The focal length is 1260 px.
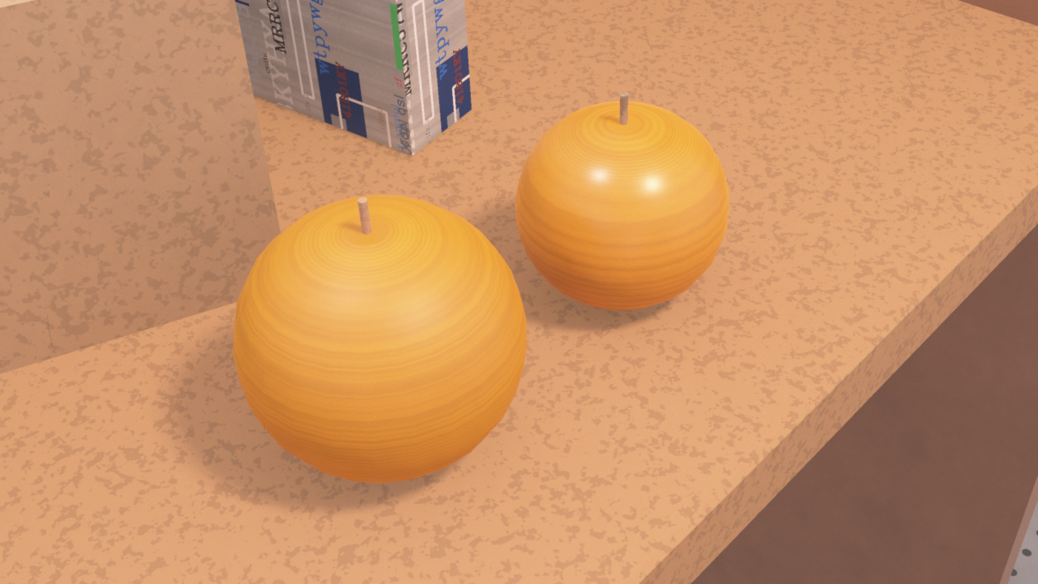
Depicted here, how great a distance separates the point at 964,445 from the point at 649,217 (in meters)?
0.41

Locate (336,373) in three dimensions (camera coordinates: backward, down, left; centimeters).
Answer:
(-31.4, 2.0, 4.5)

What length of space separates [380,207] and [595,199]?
0.228 feet

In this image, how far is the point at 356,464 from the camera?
32.9cm

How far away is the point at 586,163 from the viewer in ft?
1.24

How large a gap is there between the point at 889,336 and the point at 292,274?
197mm

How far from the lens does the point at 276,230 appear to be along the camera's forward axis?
0.41 m

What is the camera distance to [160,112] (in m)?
0.37

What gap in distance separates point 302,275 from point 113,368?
0.11 meters

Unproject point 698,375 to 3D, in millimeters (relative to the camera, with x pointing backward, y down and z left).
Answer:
(-390, 26, -55)

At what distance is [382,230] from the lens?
32.8 centimetres

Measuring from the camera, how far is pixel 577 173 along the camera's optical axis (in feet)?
1.24

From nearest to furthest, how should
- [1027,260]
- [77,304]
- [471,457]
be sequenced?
[471,457] < [77,304] < [1027,260]

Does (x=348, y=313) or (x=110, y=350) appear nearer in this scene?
(x=348, y=313)

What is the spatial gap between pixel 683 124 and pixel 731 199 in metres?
0.07

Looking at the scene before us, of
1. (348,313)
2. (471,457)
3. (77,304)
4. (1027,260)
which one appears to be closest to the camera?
(348,313)

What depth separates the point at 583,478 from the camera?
360 mm

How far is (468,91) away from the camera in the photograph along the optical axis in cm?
50.3

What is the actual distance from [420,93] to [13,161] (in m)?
0.16

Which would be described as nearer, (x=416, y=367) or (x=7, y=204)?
(x=416, y=367)

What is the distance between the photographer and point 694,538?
0.35 metres

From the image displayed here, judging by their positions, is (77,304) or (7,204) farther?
(77,304)

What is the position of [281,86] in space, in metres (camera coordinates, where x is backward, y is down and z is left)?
(-0.509, -0.083, 0.096)
